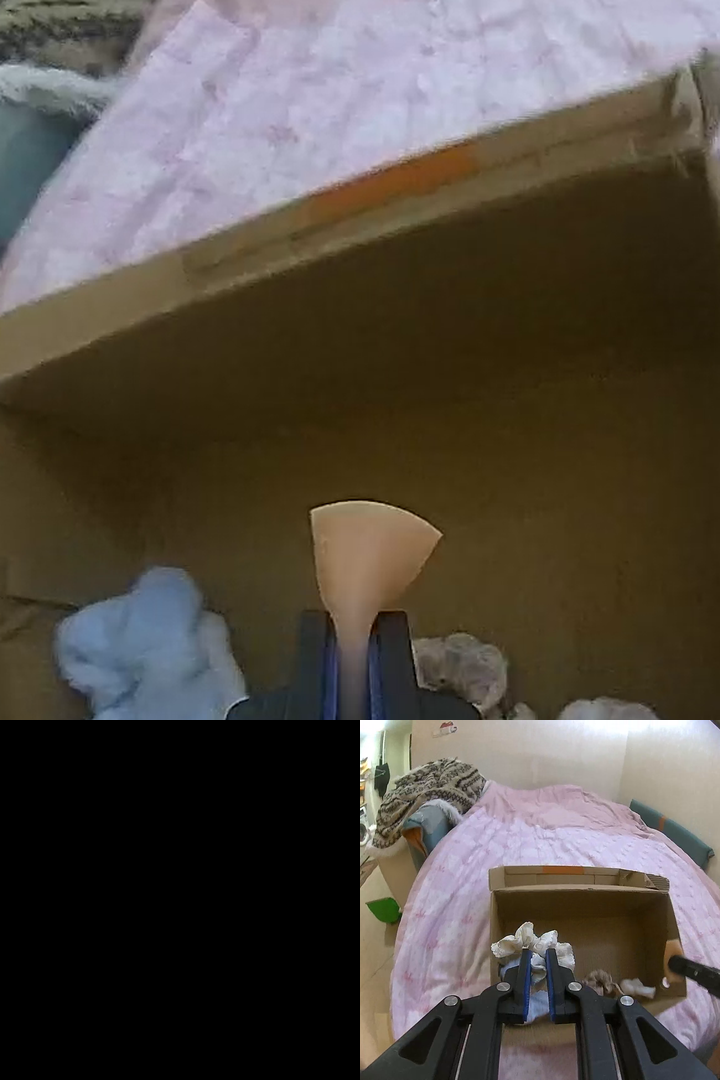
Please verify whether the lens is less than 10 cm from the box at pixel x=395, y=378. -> No.
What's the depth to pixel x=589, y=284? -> About 22.8 cm.
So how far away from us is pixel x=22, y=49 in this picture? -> About 65.9 cm.
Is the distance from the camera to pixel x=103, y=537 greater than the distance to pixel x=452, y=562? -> Yes.
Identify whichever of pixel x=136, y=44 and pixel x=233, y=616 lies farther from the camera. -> Pixel x=136, y=44.
